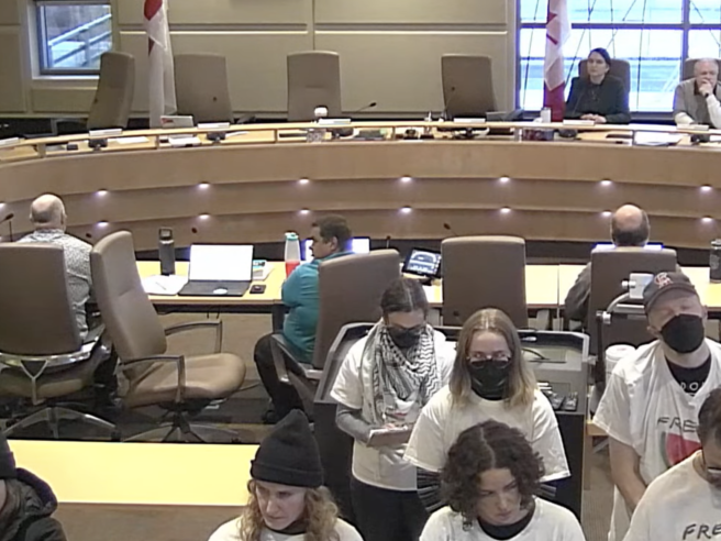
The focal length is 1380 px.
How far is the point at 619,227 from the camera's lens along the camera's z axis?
19.6 ft

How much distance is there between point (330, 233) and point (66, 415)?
4.86ft

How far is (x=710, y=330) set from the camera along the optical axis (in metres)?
7.52

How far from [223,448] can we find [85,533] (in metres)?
1.15

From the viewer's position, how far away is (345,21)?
11.5 m

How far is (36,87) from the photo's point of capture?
39.7 ft

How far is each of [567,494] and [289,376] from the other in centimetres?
188

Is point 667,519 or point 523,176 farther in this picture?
point 523,176

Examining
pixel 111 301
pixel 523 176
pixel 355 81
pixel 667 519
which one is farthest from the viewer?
pixel 355 81

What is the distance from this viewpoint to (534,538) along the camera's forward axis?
10.2 ft

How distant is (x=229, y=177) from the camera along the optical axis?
29.5ft

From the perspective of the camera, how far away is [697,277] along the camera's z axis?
6500 millimetres

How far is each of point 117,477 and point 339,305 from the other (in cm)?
141

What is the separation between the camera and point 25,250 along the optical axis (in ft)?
18.9

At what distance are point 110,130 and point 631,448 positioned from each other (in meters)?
6.45

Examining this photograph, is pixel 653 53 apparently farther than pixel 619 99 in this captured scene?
Yes

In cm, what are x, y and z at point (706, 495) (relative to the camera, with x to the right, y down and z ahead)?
(76, 50, 301)

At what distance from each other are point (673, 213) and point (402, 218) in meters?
1.77

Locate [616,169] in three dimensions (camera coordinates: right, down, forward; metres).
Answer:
(1.63, -0.64, 8.71)

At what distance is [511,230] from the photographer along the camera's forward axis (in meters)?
9.05

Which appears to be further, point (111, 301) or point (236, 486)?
point (111, 301)

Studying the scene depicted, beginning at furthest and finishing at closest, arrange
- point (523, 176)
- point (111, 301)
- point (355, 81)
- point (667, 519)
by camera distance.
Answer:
point (355, 81), point (523, 176), point (111, 301), point (667, 519)

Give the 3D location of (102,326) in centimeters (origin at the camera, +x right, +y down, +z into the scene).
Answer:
(-113, 24, 620)
